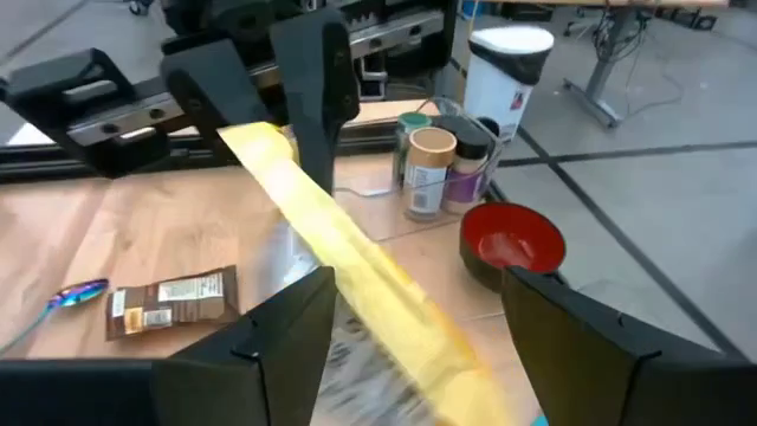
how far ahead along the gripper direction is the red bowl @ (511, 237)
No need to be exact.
32 cm.
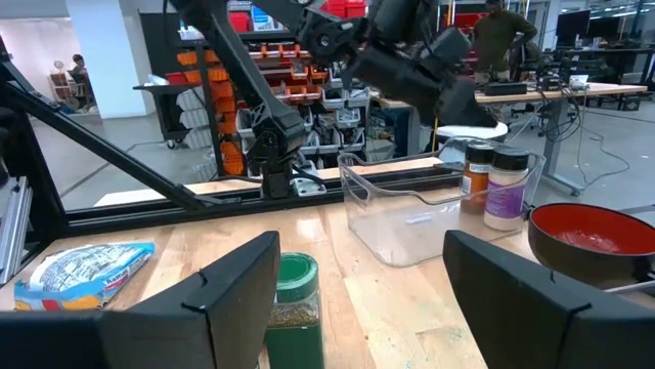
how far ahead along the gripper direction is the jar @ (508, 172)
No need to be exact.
32 cm.
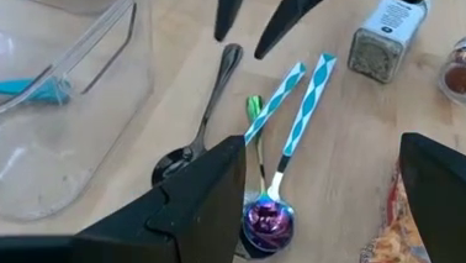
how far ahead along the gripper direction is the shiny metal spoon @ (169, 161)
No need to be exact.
13 cm.
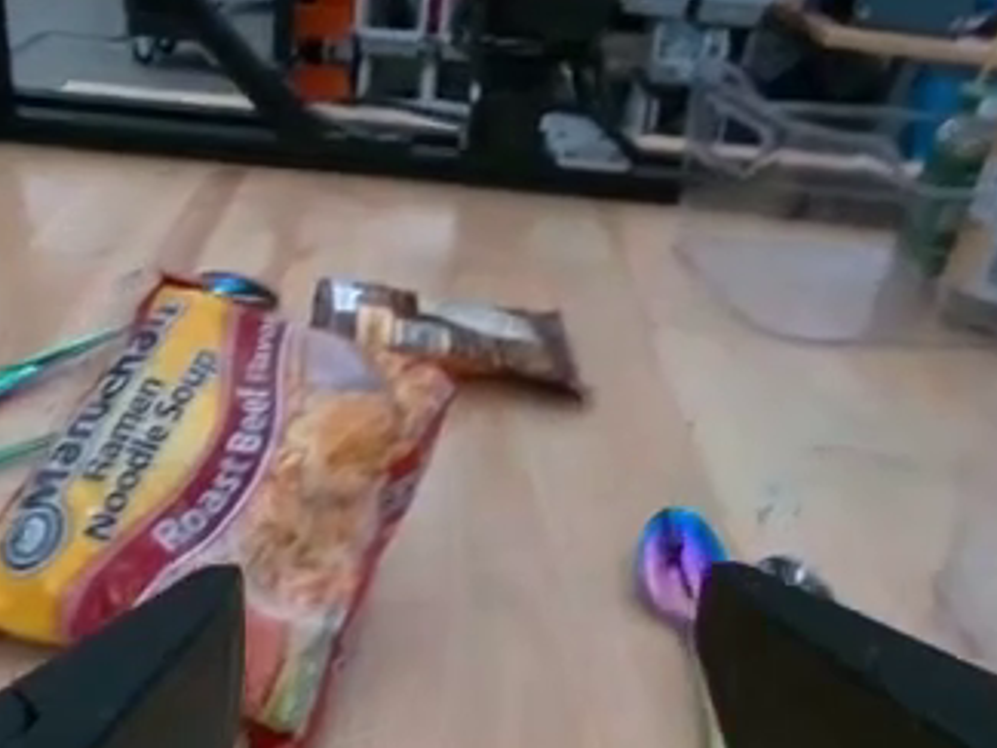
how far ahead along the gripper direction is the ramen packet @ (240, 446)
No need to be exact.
17 cm.
